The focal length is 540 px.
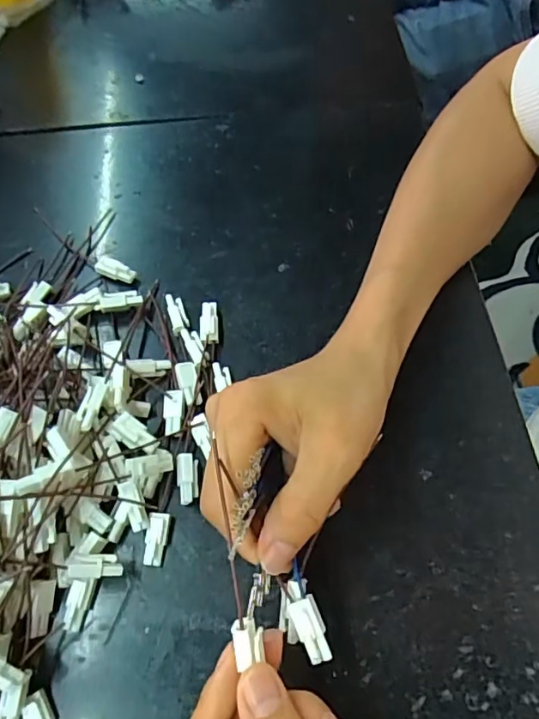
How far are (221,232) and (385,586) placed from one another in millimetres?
237

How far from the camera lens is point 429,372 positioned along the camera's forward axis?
0.309m

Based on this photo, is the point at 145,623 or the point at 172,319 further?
the point at 172,319

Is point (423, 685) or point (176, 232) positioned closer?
point (423, 685)

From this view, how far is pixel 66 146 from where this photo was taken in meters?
0.403

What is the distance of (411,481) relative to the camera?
0.938 ft

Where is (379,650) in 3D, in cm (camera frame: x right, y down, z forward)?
(5.1, 13.6, 25.2)

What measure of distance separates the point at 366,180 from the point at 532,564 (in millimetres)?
260

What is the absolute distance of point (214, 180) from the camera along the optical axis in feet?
1.267

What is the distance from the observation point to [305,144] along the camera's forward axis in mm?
392

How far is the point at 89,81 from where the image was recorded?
0.440 m

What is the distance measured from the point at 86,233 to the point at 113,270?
0.043 m

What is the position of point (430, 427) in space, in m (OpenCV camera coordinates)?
(0.089, 0.038, 0.298)

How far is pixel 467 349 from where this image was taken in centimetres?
31.7

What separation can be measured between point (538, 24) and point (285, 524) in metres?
0.753

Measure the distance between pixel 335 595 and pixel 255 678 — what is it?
81mm

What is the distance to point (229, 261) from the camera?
351 mm

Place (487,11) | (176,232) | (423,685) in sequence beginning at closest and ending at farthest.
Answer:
(423,685) → (176,232) → (487,11)

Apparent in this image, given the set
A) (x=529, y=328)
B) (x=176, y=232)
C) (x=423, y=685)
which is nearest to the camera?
(x=423, y=685)

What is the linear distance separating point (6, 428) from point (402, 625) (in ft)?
0.679

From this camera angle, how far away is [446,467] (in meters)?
0.289

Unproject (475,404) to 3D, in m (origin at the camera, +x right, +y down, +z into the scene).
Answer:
(0.116, 0.025, 0.305)

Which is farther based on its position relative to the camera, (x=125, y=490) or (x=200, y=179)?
(x=200, y=179)
